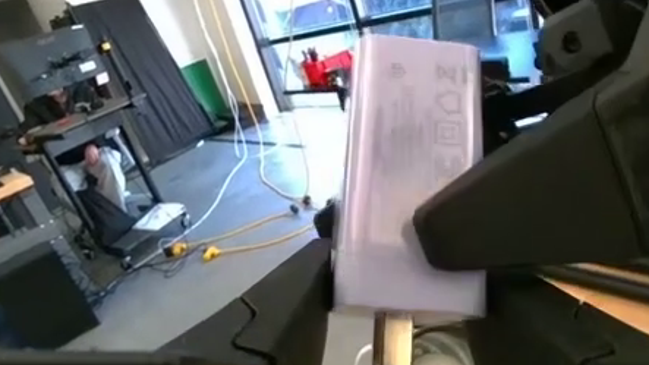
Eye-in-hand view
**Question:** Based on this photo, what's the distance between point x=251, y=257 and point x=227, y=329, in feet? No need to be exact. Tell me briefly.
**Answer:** About 9 feet.

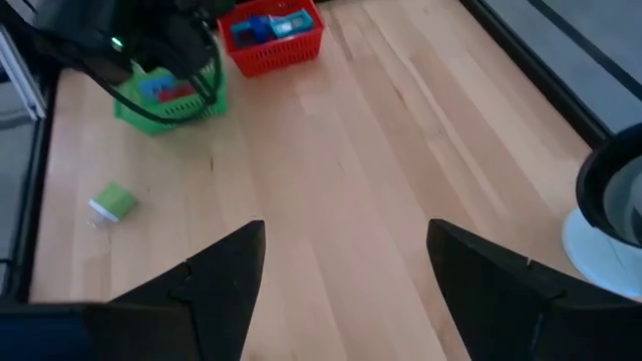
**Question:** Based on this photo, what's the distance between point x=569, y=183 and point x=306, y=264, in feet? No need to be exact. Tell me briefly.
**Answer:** About 1 foot.

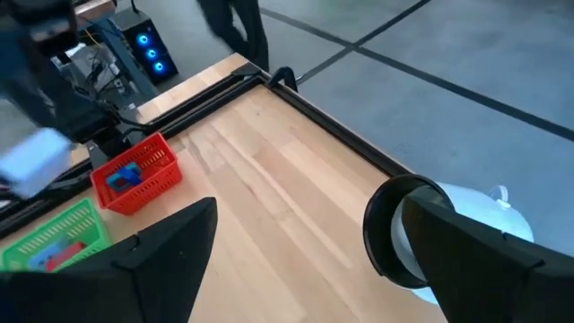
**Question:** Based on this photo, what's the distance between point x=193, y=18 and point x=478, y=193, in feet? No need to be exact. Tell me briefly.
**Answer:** About 12 feet.

